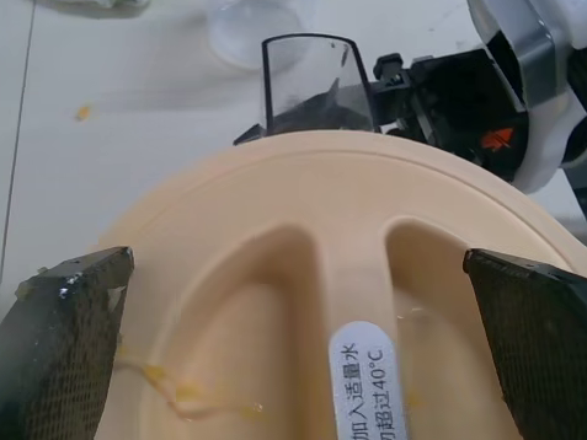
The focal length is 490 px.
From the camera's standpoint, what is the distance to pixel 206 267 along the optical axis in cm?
10.5

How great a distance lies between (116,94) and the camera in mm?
360

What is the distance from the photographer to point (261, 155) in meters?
0.120

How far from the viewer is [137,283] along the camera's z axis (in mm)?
101

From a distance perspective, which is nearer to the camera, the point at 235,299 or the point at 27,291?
the point at 27,291

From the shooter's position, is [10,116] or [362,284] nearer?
[362,284]

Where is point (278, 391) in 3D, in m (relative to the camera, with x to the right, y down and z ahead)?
(-0.003, 0.037, 0.104)

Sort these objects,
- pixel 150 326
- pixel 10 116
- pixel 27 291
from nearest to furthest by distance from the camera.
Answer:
pixel 27 291, pixel 150 326, pixel 10 116

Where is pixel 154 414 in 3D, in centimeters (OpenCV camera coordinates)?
(-2.7, 3.8, 9.2)

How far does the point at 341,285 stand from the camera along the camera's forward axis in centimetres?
10.0

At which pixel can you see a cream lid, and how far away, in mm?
[267, 337], 110 mm

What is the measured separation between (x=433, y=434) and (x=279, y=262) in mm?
48

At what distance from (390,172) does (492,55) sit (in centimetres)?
6.0

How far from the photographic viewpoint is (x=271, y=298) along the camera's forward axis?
4.47 inches

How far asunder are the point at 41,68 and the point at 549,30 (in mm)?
361

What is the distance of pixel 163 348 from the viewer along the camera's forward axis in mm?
97

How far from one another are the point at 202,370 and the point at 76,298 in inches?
1.60

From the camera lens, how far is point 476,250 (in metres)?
0.102
